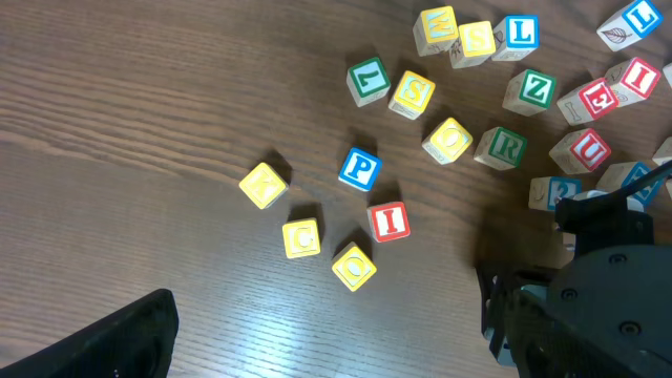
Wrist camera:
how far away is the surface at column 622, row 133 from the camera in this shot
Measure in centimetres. 33.9 cm
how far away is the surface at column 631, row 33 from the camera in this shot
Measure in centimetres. 31.4 cm
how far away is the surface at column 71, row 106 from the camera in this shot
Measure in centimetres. 32.2 cm
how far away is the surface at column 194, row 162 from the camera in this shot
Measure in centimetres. 32.5 cm
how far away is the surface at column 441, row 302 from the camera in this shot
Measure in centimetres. 32.9 cm
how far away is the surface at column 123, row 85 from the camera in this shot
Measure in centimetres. 32.4 cm
